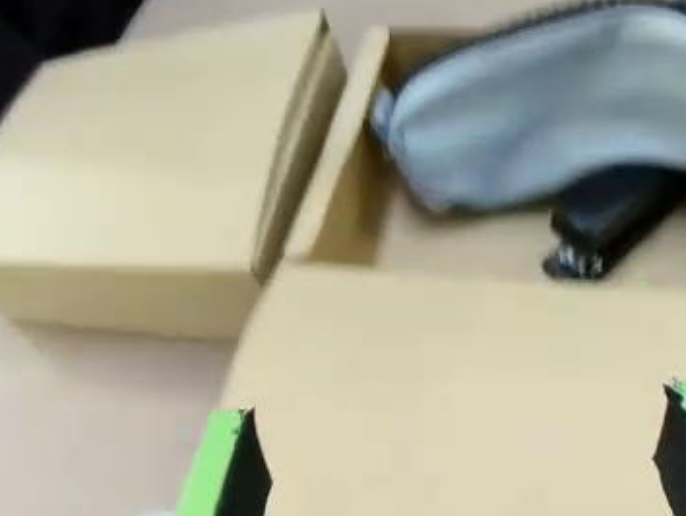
From where the camera stands, is the point at (x=502, y=245) or the point at (x=498, y=338) closer?
Options: the point at (x=498, y=338) | the point at (x=502, y=245)
the point at (x=498, y=338)
How far off is the pouch at pixel (x=570, y=121) from the point at (x=268, y=57)?
Options: 66.8 inches | 31.8 inches | 15.1 inches | 7.2 inches
7.2 inches
Distance of the pouch at pixel (x=570, y=121) from the lens?
Options: 7.2 inches | 29.1 inches | 14.5 inches
14.5 inches
What's nearer the camera in this picture, the point at (x=619, y=317) or the point at (x=268, y=57)?
Options: the point at (x=619, y=317) | the point at (x=268, y=57)
the point at (x=619, y=317)
Please tell me the depth of the point at (x=218, y=206) as seen from the camera.
Options: 22.7 inches | 36.1 inches | 14.3 inches
14.3 inches
I need to know: is the point at (x=510, y=41) over 6 inches from the camera?
Options: No | Yes
Yes
Tell me the distance between the camera and the point at (x=28, y=10).
Options: 25.0 inches | 15.4 inches | 40.8 inches
25.0 inches
